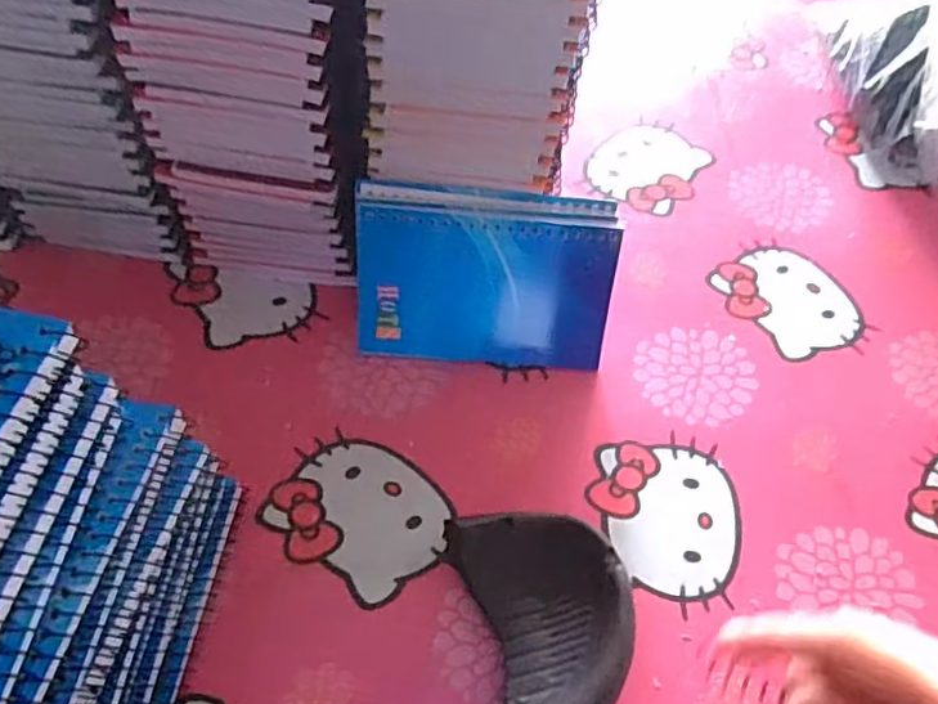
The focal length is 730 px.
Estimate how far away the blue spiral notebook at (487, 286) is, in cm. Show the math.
Edge pixels: (356, 267), (612, 290)
Physical size: about 13.5 cm
Apparent size = sqrt((612 - 356)^2 + (290 - 267)^2) = 257 px
Depth = focal length * physical size / apparent size = 730 * 13.5 / 257 = 38.3 cm
